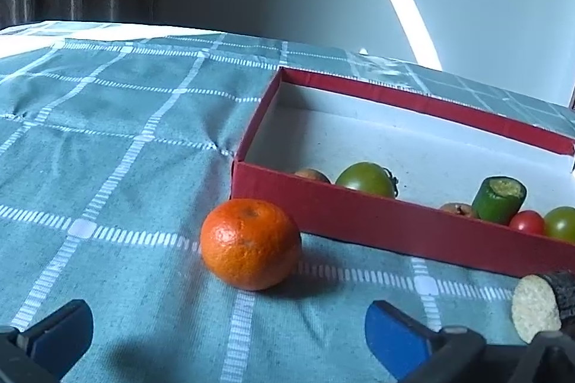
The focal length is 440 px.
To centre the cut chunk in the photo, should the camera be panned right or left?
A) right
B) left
A
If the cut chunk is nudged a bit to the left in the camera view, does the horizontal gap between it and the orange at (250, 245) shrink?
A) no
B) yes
B
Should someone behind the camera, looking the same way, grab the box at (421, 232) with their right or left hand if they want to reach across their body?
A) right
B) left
B
